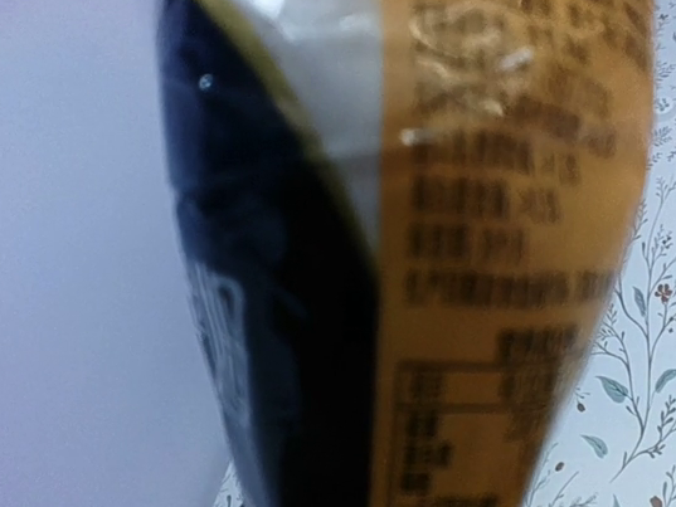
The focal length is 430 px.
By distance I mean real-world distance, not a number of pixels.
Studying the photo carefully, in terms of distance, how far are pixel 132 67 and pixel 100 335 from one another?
0.39 metres

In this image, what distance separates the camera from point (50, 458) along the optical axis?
0.46 m

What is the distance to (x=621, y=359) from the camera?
277 millimetres

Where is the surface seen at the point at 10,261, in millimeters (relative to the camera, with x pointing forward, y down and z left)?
(453, 7, 431)

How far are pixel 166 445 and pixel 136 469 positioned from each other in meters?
0.06

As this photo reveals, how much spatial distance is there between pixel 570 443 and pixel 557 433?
0.051 ft

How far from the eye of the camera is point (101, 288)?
0.53 metres

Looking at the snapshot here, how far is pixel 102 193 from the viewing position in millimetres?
531

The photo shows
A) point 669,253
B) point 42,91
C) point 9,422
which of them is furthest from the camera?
point 42,91

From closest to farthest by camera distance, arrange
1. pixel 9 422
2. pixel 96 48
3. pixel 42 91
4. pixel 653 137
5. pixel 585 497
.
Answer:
pixel 585 497, pixel 653 137, pixel 9 422, pixel 42 91, pixel 96 48

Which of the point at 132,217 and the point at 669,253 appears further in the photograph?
the point at 132,217

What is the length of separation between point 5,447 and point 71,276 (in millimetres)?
262

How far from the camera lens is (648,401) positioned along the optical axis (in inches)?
9.58

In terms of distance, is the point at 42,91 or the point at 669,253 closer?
the point at 669,253

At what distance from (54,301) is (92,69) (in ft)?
1.08

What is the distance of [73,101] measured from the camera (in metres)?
0.50

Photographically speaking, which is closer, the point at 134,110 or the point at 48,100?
the point at 48,100

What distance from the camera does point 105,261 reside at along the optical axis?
531mm

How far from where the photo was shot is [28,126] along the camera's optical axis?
466 mm

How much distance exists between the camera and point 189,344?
1.954 ft

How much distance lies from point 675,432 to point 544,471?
10.7cm

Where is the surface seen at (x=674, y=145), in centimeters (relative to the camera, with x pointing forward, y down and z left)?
(31.8, -10.8, -32.3)

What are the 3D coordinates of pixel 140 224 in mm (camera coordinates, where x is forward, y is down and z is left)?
(562, -42, 279)
